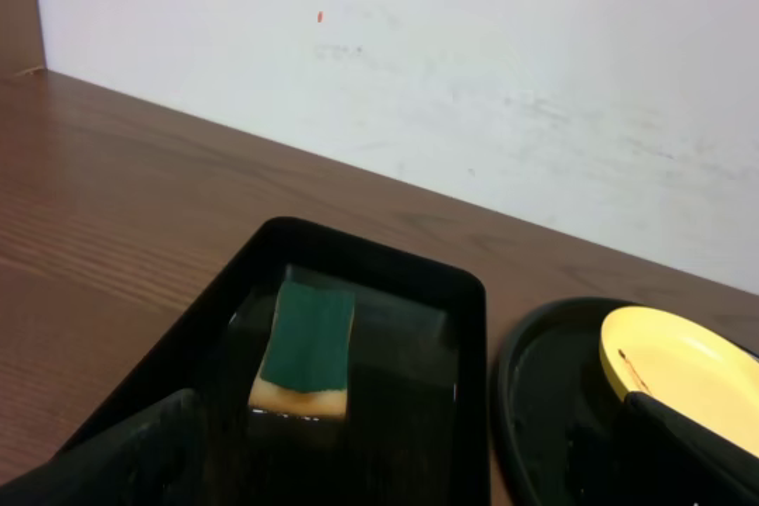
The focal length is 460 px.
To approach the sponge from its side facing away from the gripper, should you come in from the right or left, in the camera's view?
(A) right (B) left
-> B
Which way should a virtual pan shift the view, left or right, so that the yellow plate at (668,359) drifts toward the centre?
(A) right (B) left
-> A
